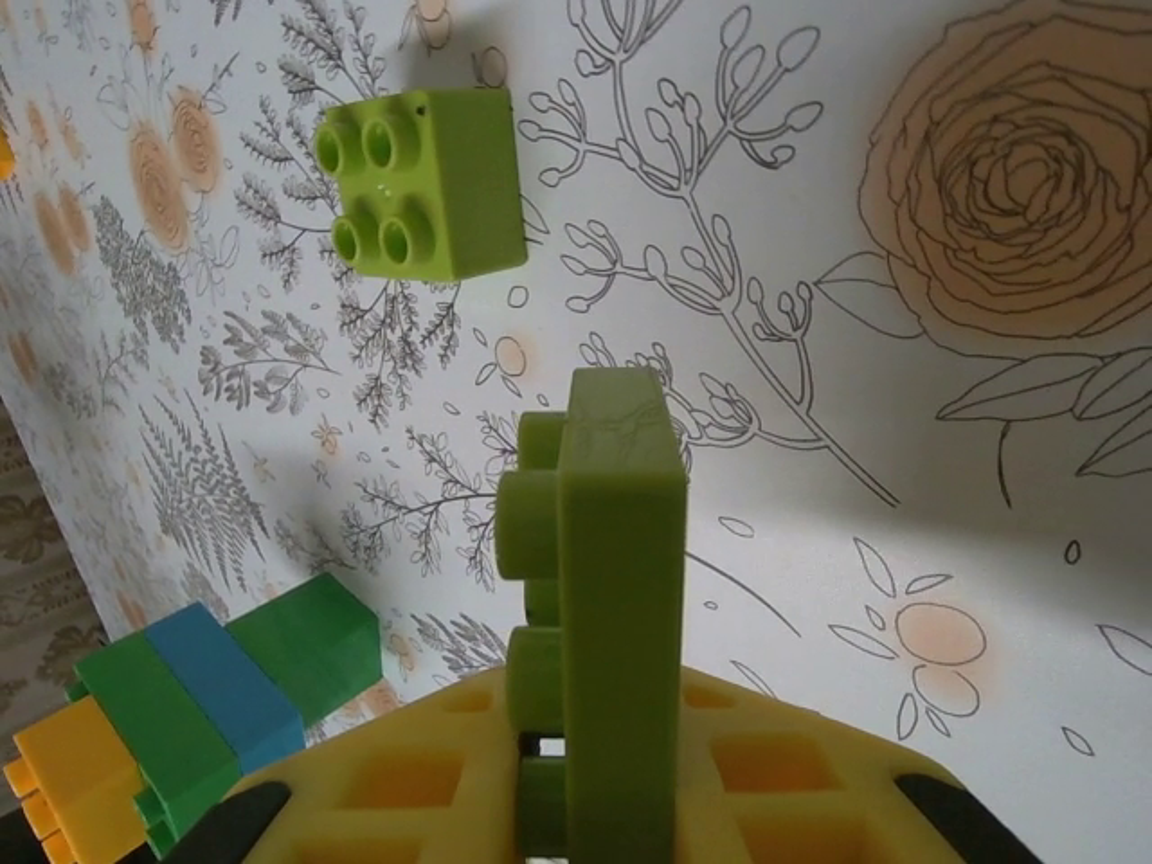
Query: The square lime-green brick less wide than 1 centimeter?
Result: no
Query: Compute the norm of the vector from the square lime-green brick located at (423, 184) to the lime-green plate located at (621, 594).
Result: The distance of the square lime-green brick from the lime-green plate is about 9.0 centimeters.
